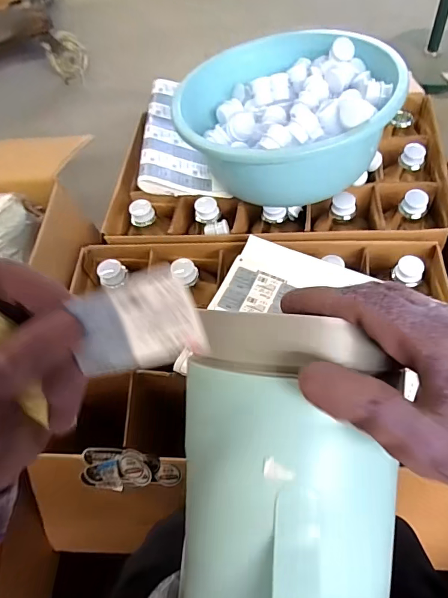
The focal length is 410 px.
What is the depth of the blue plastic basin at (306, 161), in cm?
71.4
